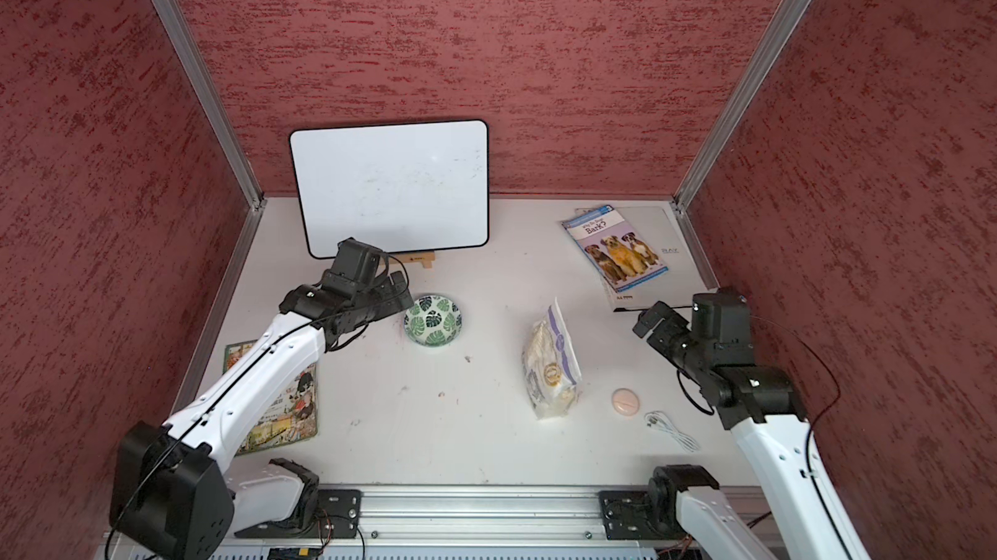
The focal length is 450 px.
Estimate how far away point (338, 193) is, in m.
0.973
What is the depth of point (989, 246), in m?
0.562
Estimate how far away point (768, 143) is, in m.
0.954
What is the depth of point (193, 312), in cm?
99.1
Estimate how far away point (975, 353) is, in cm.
57.4
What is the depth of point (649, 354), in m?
0.696
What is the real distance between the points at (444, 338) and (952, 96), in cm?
86.9
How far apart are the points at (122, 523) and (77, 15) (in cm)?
70.2
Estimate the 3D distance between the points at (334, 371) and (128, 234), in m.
0.448
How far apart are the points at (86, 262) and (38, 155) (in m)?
0.172
